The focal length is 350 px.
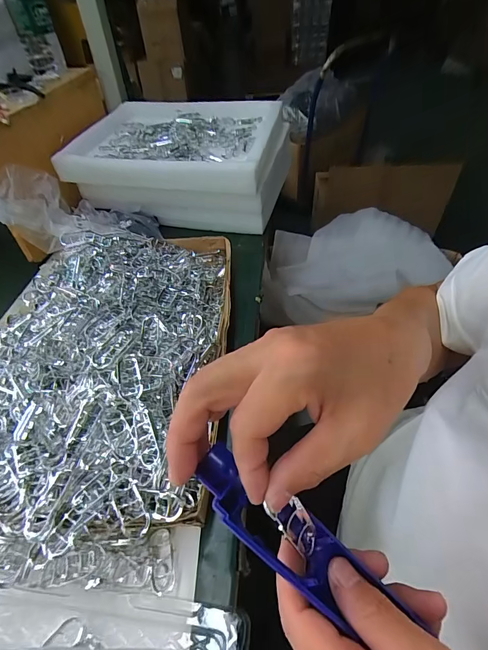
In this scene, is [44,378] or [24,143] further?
[24,143]

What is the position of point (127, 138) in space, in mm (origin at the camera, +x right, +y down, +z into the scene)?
(-224, -359, 666)

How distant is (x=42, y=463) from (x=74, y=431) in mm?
35

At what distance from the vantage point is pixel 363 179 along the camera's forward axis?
1.398 meters

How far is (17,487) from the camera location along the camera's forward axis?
0.297 metres

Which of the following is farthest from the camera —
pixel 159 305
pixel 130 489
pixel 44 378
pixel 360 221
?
pixel 360 221

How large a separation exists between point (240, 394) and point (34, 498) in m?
0.227

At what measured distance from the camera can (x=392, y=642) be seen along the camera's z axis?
0.169m

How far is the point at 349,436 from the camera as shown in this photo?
17.8 cm

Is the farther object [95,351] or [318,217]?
[318,217]

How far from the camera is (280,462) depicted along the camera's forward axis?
189 mm

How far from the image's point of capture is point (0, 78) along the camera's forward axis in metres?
0.645

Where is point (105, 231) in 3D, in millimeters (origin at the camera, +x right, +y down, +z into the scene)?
(-223, -151, 559)

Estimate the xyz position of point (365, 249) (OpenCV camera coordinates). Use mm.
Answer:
(361, -225, 1026)

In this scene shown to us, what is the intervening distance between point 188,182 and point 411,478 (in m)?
0.512

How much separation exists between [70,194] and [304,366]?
25.33 inches

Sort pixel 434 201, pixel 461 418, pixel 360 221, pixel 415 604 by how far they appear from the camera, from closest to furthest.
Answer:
1. pixel 415 604
2. pixel 461 418
3. pixel 360 221
4. pixel 434 201

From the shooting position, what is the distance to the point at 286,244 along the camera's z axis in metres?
1.228

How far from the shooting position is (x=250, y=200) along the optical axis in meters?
0.576

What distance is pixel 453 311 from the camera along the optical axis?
0.333 m

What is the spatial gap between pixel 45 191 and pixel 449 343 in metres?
0.635

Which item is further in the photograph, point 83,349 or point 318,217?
point 318,217

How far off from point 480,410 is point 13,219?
619 millimetres
